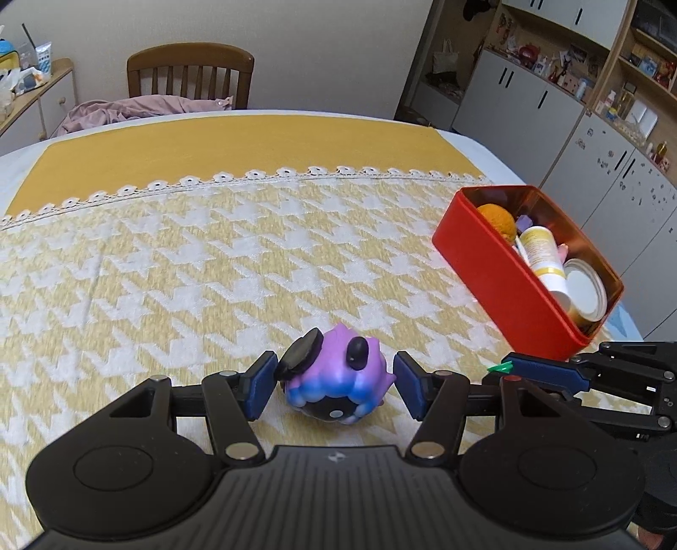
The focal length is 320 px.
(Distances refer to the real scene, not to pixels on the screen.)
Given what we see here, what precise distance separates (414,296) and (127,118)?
90.3 cm

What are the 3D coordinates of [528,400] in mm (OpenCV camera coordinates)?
(59, 36, 79)

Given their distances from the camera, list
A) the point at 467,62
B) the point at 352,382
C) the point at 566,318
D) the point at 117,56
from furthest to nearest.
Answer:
the point at 467,62
the point at 117,56
the point at 566,318
the point at 352,382

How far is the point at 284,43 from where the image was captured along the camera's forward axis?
2.828ft

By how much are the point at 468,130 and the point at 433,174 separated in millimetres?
2326

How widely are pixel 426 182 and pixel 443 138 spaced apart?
0.684 ft

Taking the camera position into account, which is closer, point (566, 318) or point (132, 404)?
point (132, 404)

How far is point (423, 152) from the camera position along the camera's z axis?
0.452 m

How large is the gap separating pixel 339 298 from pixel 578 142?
2093 millimetres

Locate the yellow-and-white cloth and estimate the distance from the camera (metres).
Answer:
(169, 262), 0.227 metres

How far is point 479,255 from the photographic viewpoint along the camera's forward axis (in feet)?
0.858

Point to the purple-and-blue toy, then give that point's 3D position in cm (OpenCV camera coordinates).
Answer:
(337,377), at (0.1, 3.9, 12.5)

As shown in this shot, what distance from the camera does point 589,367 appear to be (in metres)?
0.131

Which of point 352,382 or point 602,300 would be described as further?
point 602,300

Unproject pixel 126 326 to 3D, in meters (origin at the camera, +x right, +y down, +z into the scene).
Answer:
(-0.145, 0.031, 0.184)

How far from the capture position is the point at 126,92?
0.752 m

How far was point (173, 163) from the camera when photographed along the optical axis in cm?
30.9

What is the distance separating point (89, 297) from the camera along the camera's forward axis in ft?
0.617

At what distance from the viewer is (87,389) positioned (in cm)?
14.9
